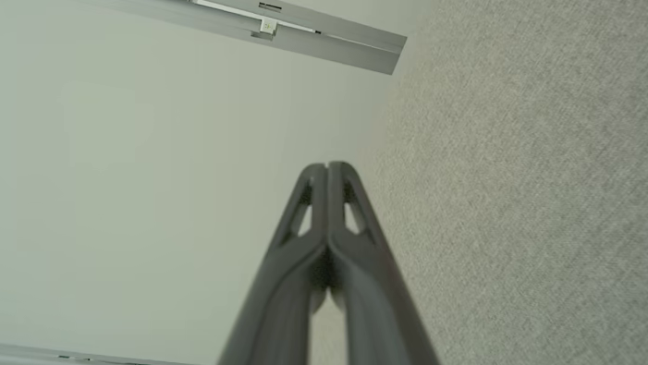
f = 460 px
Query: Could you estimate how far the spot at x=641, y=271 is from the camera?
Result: 16.2 centimetres
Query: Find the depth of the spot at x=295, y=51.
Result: 74.7 centimetres
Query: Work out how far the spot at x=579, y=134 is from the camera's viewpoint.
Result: 19.3 centimetres
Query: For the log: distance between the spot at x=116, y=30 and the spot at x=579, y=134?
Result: 70.8 centimetres
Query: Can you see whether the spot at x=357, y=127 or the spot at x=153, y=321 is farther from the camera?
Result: the spot at x=153, y=321
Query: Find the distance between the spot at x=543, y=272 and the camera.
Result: 20.3 centimetres
